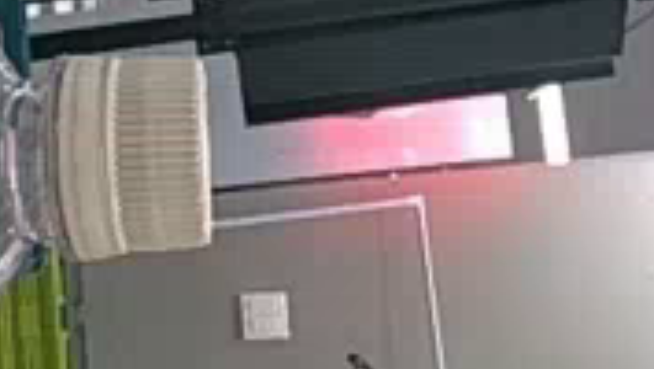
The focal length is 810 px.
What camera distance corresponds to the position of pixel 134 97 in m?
0.119

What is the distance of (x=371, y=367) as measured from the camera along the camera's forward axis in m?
2.117

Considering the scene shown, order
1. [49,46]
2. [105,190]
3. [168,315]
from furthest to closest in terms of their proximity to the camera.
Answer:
[168,315] → [49,46] → [105,190]

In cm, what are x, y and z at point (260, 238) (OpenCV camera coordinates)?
(-18.7, 14.5, 218.1)

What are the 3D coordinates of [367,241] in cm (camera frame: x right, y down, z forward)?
(9.5, 15.1, 219.4)

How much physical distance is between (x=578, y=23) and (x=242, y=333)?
1.132 metres

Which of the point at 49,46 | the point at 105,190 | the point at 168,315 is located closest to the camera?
the point at 105,190

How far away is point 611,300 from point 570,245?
16.8cm

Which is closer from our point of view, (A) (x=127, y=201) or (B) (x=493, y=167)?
(A) (x=127, y=201)

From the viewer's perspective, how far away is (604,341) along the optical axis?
7.250 ft

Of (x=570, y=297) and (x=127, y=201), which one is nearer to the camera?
(x=127, y=201)

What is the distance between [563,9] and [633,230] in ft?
2.913

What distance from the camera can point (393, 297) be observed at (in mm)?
2185

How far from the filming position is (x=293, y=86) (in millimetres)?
1534

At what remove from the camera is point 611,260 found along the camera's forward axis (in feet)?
7.313

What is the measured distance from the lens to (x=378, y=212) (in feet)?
7.218

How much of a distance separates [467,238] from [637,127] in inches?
56.88

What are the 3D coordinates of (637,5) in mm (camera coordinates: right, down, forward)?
(1139, -679, 3301)

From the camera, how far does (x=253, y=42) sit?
1.472 m

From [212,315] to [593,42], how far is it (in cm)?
114.8

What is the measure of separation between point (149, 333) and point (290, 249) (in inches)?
17.54

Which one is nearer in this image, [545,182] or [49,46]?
[49,46]

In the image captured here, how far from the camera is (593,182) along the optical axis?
2245 mm
